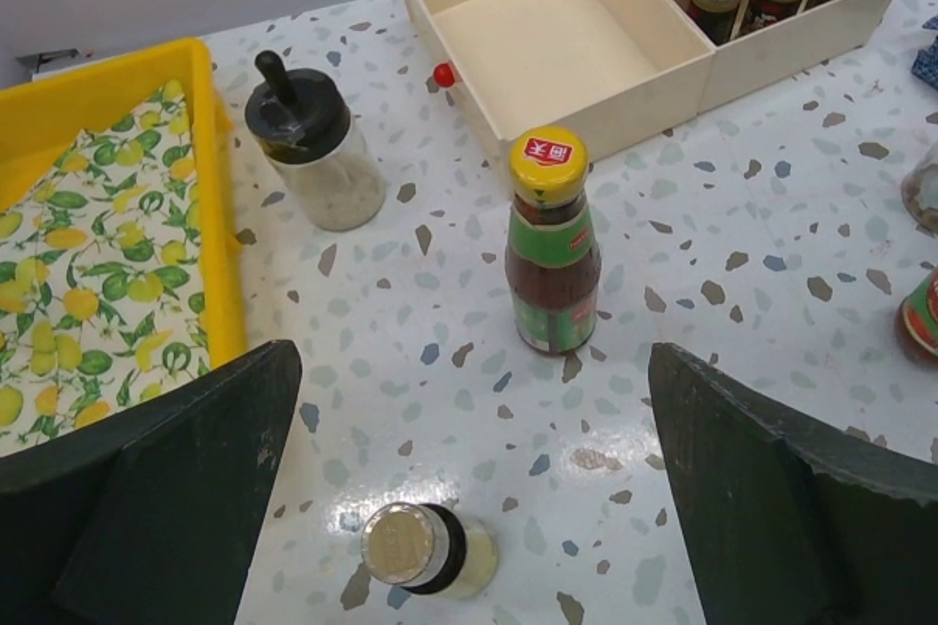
**Question:** I'm aiming for the yellow cap at <549, 158>: left or right from here?
A: right B: left
**Answer:** A

**Question:** Give the along-axis distance from the fingertip plane to the yellow cap at <549, 158>.
A: 0.038 m B: 0.113 m C: 0.078 m D: 0.054 m
**Answer:** B

